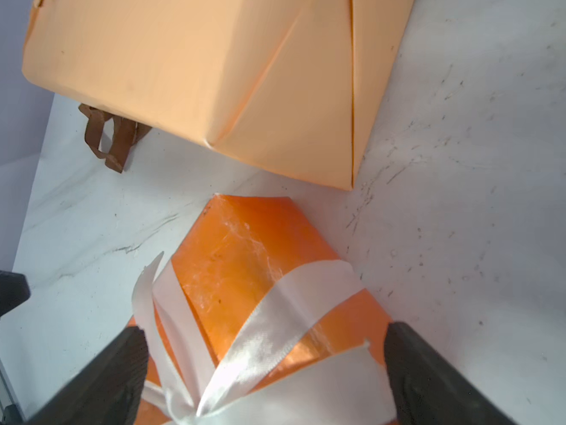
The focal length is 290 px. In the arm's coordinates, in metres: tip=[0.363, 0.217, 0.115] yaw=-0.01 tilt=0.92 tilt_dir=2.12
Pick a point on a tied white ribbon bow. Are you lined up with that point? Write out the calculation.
Tied white ribbon bow: at (333, 400)
Where the gripper would land if it went straight down: (290, 331)
Offset right in the image ≈ 0.014 m
Offset up in the image ≈ -0.019 m
Image right, in the arm's axes = (cos(yaw), sin(yaw)) = (cos(-0.01), sin(-0.01)) = (1.000, -0.010)
Image up, in the arm's axes = (-sin(yaw), cos(yaw)) = (0.010, 1.000)
Move = offset right × image right + offset up × image up = 0.014 × (1.000, -0.010) + (-0.019) × (0.010, 1.000) = (0.014, -0.019) m
Target = tip + move = (0.363, 0.217) + (0.014, -0.019) = (0.377, 0.198) m
Distance to move = √(0.014² + (-0.019)²) = 0.024 m
Lined up (within 0.02 m)? 0.024 ≥ 0.02, so no
